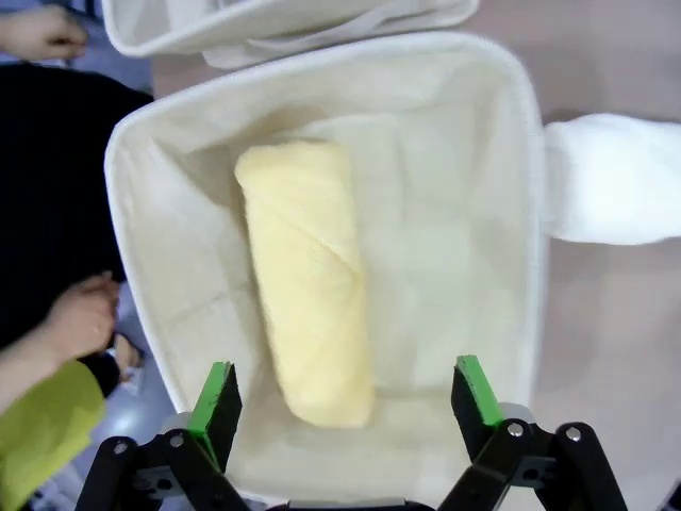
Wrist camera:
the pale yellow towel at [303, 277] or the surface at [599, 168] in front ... The surface at [599, 168].
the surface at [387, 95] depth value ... 212 mm.
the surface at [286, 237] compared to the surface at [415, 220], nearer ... The surface at [286, 237].
